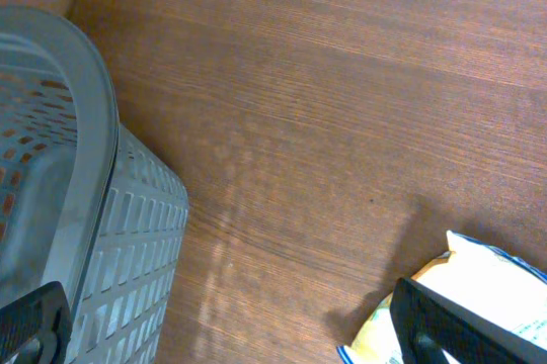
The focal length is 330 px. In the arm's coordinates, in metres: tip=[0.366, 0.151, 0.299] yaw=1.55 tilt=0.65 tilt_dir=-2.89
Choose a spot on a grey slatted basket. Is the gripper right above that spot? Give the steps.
Grey slatted basket: pixel (47, 202)
Going straight down, the gripper lands at: (282, 254)
Gap right in the image ~ -0.301 m
Gap up in the image ~ 0.062 m
Image right, in the arm's axes = (cos(yaw), sin(yaw)) = (cos(1.55), sin(1.55)) = (0.021, 1.000)
Image up, in the arm's axes = (-sin(yaw), cos(yaw)) = (-1.000, 0.021)
Move = gap right * image right + gap up * image up = -0.301 * (0.021, 1.000) + 0.062 * (-1.000, 0.021) = (-0.068, -0.300) m
New position = tip + move = (0.366, 0.151) + (-0.068, -0.300) = (0.298, -0.149) m
Length of the move = sqrt((-0.068)**2 + (-0.300)**2) = 0.308 m
Lined up (within 0.02 m)? 0.308 >= 0.02, so no
